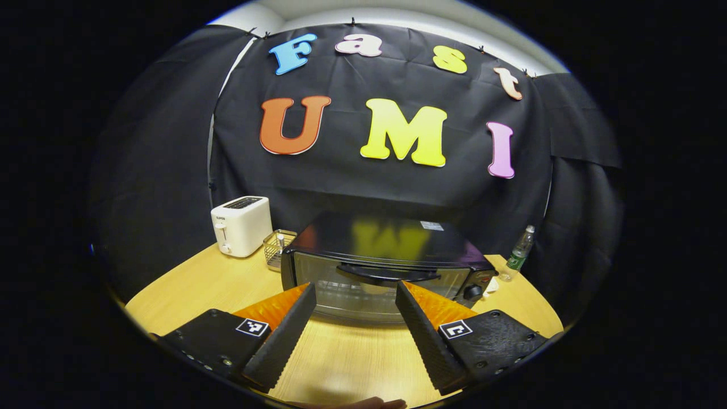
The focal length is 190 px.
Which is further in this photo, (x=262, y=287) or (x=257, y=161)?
(x=257, y=161)

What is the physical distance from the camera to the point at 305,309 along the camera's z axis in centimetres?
11.1

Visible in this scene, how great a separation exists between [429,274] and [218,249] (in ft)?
1.884

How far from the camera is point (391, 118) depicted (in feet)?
1.954

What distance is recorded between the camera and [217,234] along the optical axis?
36.8 centimetres

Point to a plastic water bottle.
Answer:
[519,253]

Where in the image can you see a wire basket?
(278, 247)

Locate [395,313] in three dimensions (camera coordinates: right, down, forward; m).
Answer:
(0.056, 0.192, 0.243)

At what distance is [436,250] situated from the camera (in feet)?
0.833

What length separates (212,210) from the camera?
14.28 inches

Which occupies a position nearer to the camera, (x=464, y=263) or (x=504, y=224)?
(x=464, y=263)

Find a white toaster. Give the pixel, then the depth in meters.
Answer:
[241,225], 0.392 meters

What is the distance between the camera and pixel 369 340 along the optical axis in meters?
0.235

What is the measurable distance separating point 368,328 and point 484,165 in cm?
75.2

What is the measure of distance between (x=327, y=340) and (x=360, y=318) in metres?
0.078

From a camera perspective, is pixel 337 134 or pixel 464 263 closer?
pixel 464 263

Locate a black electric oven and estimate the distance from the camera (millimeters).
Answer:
(386,258), 225 millimeters

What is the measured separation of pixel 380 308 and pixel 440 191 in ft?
1.797

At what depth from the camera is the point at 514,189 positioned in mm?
602

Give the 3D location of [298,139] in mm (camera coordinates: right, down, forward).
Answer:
(-238, -300, 616)

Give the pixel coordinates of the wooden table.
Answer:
(352,358)

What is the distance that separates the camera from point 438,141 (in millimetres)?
610
